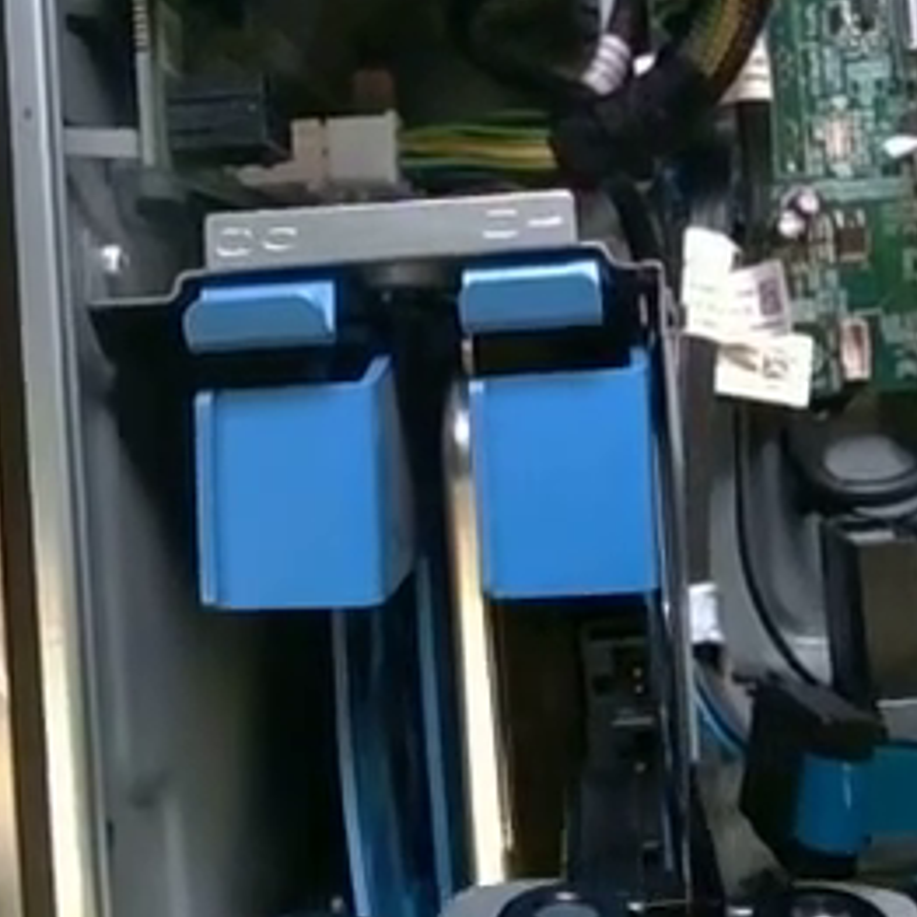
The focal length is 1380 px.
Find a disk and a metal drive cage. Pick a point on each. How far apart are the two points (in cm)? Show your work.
Disk: pixel (568, 467), depth ≈ 16.4 cm
Metal drive cage: pixel (390, 243), depth ≈ 16.5 cm
Offset in the image plane ≈ 3.4 cm
Depth offset = 16.5 − 16.4 = 0.1 cm
Distance = √(offset in the image plane² + depth offset²) = √(3.4² + 0.1²) = 3.4 cm
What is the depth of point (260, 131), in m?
0.18
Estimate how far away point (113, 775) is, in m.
0.17
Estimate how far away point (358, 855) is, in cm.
18.8
